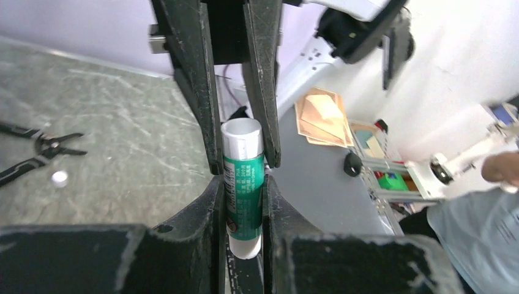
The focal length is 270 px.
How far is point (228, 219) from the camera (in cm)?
10.1
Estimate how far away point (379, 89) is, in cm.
137.0
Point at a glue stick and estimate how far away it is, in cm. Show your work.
Position in the image: (243, 176)
Opposite edges: (224, 189), (260, 187)
Span in the image = sqrt((260 - 224)**2 + (189 - 187)**2) = 36 px
Actual span ~ 1.7 cm
Depth = focal length * actual span / span in the image = 270 * 1.7 / 36 = 12.8 cm
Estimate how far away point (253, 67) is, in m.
0.110
